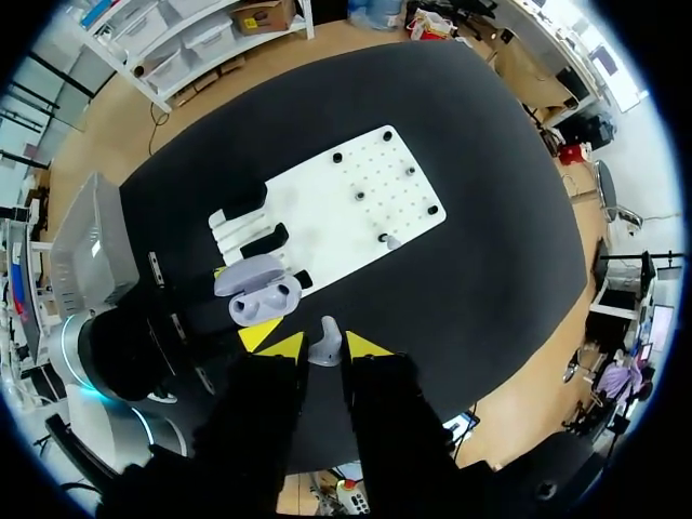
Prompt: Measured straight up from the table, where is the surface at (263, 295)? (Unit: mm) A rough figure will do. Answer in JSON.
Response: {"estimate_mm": 152}

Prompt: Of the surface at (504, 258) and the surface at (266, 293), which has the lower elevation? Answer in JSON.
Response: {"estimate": "surface at (504, 258)"}

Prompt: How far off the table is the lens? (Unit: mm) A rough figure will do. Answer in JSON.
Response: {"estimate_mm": 291}

